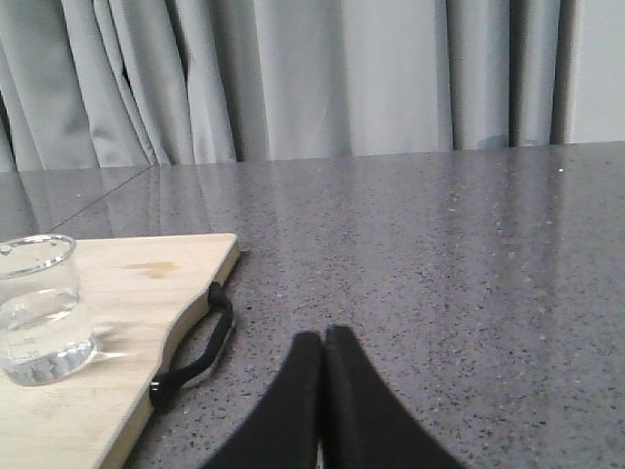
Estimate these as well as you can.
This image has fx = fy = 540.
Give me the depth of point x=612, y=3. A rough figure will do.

63 cm

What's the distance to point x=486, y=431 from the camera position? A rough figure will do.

24 cm

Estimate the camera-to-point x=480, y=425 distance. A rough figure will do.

24 cm

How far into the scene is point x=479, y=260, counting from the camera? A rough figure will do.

39 cm

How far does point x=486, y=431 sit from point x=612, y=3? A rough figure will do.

60 cm

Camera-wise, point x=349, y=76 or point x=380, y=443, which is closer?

point x=380, y=443

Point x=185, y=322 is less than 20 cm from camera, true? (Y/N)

N

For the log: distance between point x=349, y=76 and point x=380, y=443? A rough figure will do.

68 cm

